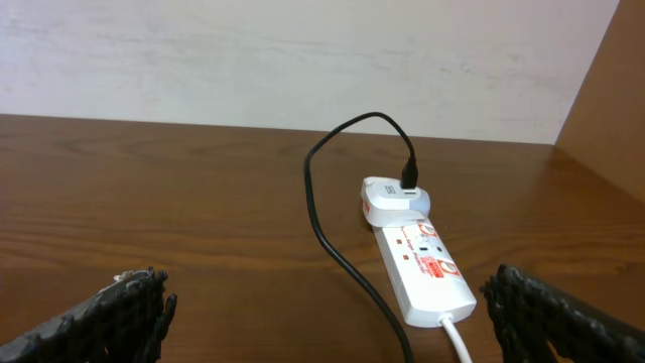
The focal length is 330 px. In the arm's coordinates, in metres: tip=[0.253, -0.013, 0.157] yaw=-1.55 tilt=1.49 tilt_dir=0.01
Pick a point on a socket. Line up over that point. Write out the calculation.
Socket: pixel (423, 267)
Going straight down, the gripper lands: below the image
Offset right in the image ~ 0.105 m
Offset up in the image ~ 0.158 m
Image right, in the arm's axes = (cos(yaw), sin(yaw)) = (cos(-1.55), sin(-1.55)) = (0.021, -1.000)
Image up, in the arm's axes = (-sin(yaw), cos(yaw)) = (1.000, 0.021)
Move = offset right * image right + offset up * image up = 0.105 * (0.021, -1.000) + 0.158 * (1.000, 0.021) = (0.160, -0.102) m
New position = tip + move = (0.253, -0.013) + (0.160, -0.102) = (0.413, -0.115) m
Length of the move = sqrt(0.160**2 + (-0.102)**2) = 0.190 m
Already lined up (within 0.02 m)? 0.190 >= 0.02, so no
